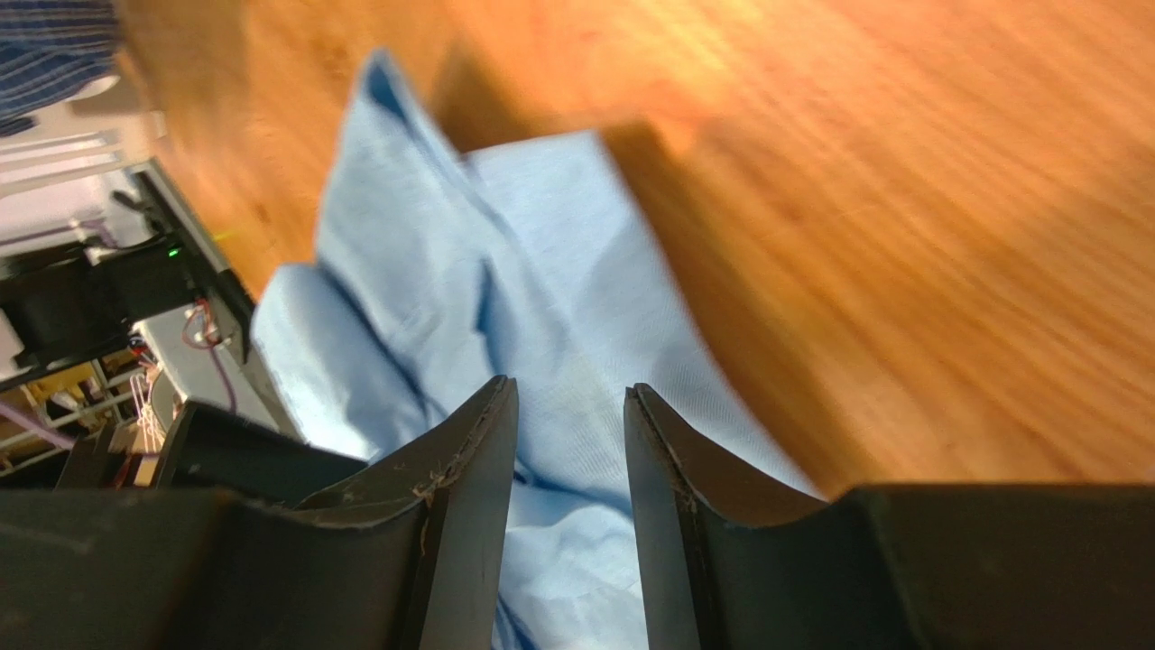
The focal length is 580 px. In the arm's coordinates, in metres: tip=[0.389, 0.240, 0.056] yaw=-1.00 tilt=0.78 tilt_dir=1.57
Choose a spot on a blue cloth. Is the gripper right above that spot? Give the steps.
Blue cloth: at (491, 273)
Going straight down, the gripper lands at: (632, 345)
Error right in the image ≈ -0.064 m
Error up in the image ≈ 0.004 m
Image right, in the arm's axes = (cos(yaw), sin(yaw)) = (cos(-1.00), sin(-1.00)) = (0.540, -0.841)
Image up, in the arm's axes = (-sin(yaw), cos(yaw)) = (0.841, 0.540)
Move = error right × image right + error up × image up = -0.064 × (0.540, -0.841) + 0.004 × (0.841, 0.540) = (-0.031, 0.056) m
Goal = tip + move = (0.389, 0.240) + (-0.031, 0.056) = (0.358, 0.296) m
Length of the move = √((-0.031)² + 0.056²) = 0.064 m
Lined up (within 0.02 m)? 0.064 ≥ 0.02, so no
